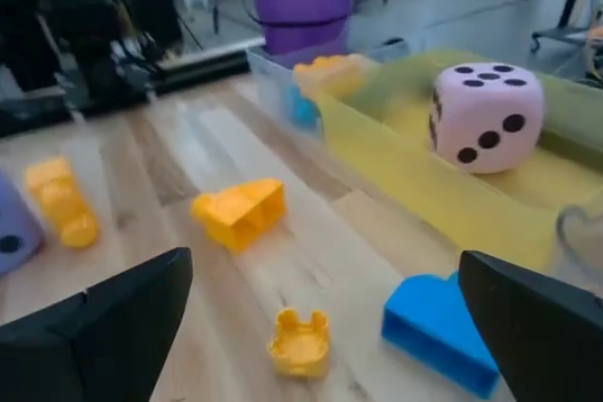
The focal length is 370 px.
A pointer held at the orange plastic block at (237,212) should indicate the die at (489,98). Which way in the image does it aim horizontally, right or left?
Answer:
Right.
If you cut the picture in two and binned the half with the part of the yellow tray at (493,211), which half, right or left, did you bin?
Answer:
Right.
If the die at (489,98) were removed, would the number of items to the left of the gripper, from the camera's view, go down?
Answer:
No.
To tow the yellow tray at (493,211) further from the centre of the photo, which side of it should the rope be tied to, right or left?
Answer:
Right.
